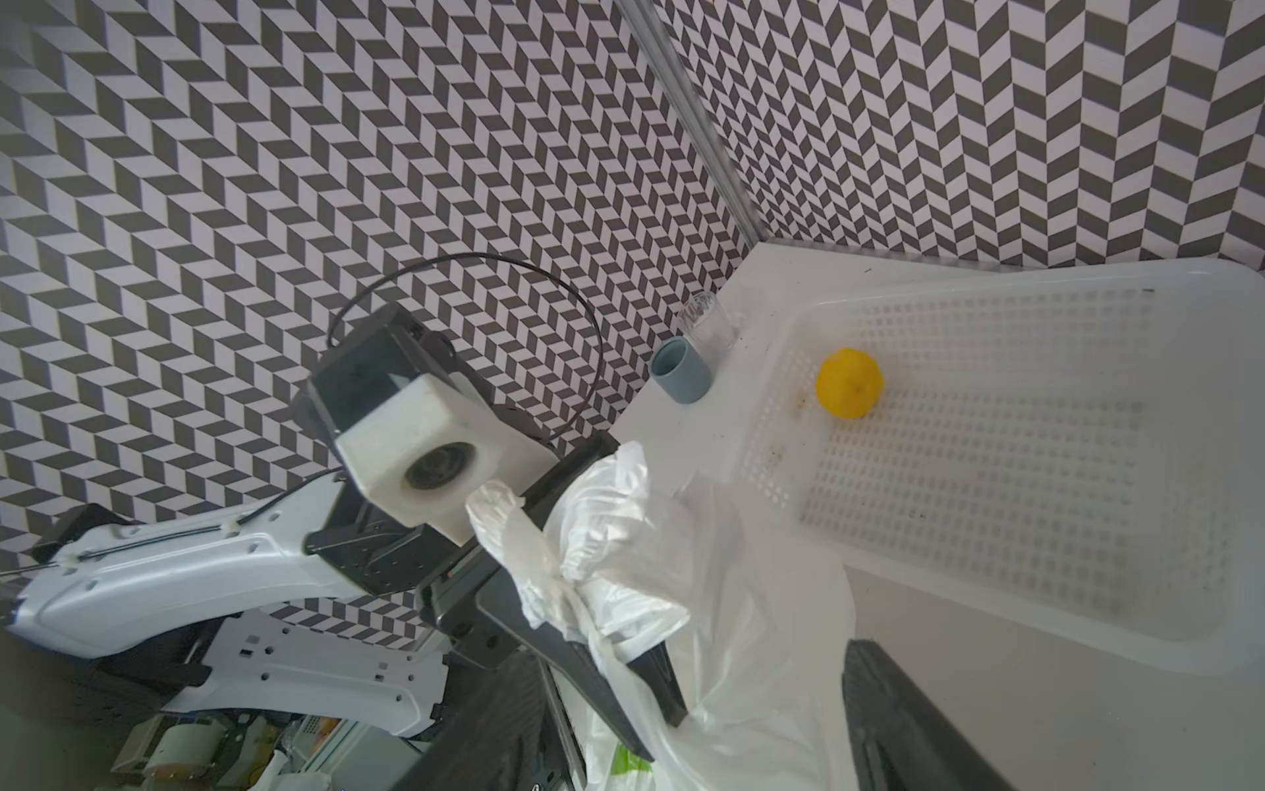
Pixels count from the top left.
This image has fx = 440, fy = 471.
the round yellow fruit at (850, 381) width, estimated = 0.068 m
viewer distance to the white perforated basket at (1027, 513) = 0.379 m
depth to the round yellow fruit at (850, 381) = 0.480 m
